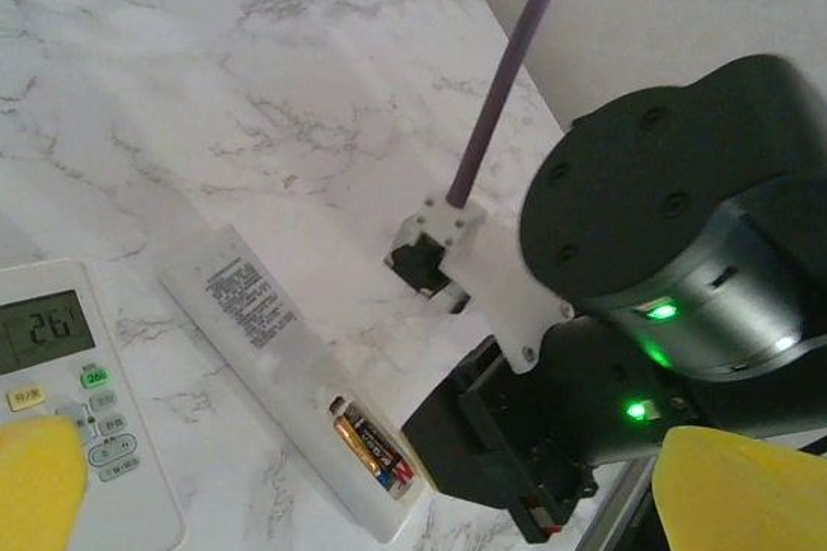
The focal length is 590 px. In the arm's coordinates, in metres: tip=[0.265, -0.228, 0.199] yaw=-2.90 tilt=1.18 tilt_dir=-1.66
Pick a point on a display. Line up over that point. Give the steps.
Display: pixel (36, 332)
Where the gripper would land: (64, 547)
Offset right in the picture: about -0.034 m
Offset up in the picture: about 0.074 m
Picture right, in the arm's axes = (cos(yaw), sin(yaw)) = (cos(-2.90), sin(-2.90)) = (-0.971, -0.239)
Picture up, in the arm's axes = (-sin(yaw), cos(yaw)) = (0.239, -0.971)
Move = offset right * picture right + offset up * picture up = -0.034 * (-0.971, -0.239) + 0.074 * (0.239, -0.971) = (0.051, -0.064) m
Target = tip + move = (0.265, -0.228) + (0.051, -0.064) = (0.316, -0.292) m
Distance to move = sqrt(0.051^2 + (-0.064)^2) = 0.082 m
Already lined up (within 0.02 m)? 0.082 >= 0.02, so no
